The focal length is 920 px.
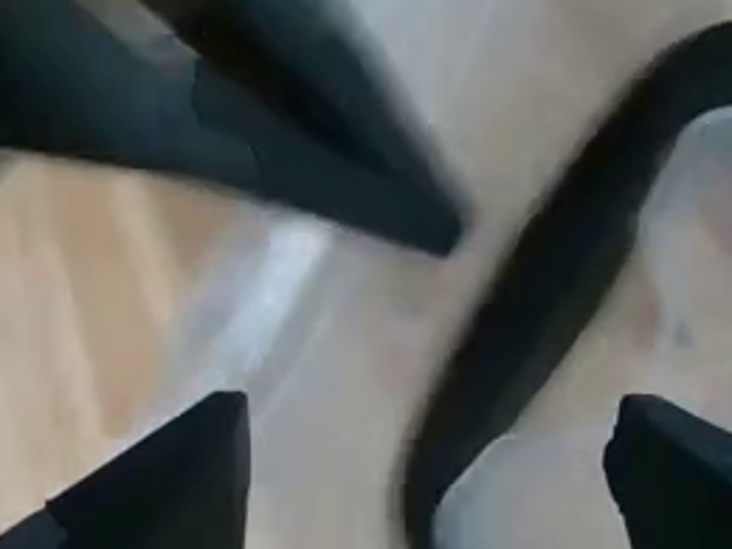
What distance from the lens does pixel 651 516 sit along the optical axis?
0.096m

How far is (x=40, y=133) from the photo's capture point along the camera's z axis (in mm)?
101

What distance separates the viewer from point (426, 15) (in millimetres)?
164

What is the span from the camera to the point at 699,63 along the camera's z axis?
126 millimetres

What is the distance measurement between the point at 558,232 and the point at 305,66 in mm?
48

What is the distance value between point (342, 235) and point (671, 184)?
0.221ft

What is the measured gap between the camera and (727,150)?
12.2 cm

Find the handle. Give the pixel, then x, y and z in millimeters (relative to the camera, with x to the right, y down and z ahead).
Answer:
(620, 243), at (37, -5, 133)

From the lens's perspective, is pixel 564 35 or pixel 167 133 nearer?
pixel 167 133

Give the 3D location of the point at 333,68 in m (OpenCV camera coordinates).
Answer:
(-0.004, -0.027, 0.120)

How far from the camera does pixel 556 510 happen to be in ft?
0.450

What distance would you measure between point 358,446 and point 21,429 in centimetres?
14.3

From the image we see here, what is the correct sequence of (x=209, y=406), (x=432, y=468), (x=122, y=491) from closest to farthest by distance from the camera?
(x=122, y=491)
(x=209, y=406)
(x=432, y=468)

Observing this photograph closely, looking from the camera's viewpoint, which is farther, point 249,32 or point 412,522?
point 412,522

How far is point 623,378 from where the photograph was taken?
13.1 centimetres

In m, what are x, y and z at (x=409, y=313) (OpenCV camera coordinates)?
(0.008, 0.007, 0.161)

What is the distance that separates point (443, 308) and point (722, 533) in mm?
78

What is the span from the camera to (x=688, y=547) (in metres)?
0.087
